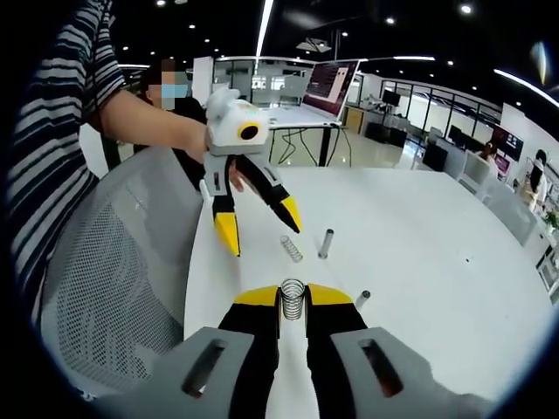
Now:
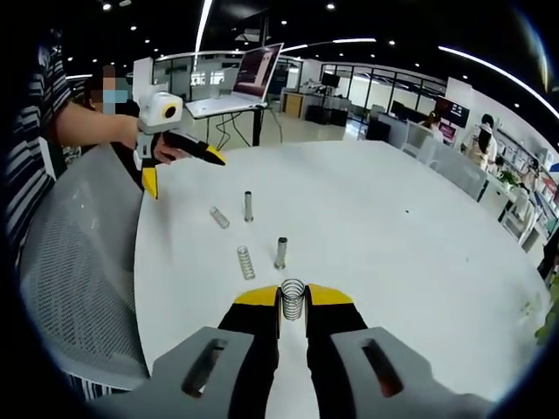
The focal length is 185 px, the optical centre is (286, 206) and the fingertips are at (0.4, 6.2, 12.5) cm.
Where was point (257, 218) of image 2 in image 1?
[330, 256]
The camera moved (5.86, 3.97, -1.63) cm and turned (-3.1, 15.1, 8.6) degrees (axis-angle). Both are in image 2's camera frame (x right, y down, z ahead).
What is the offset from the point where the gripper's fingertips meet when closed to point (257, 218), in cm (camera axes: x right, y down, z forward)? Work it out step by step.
Same point in image 1: (330, 256)
Lens distortion: too large to triangulate
Depth by eye ~ 33.9 cm
Right of the camera = (x - centre x) * depth / focal length = (257 - 286) * 33.9 / 185 = -5.3 cm
Down from the camera = (y - centre y) * depth / focal length = (218 - 206) * 33.9 / 185 = 2.2 cm
From the fingertips = (right, down, depth) - fingertips = (-5.3, 2.2, 33.9) - (0.4, 6.2, 12.5) = (-5.7, -4.0, 21.4) cm
Between the fingers? no
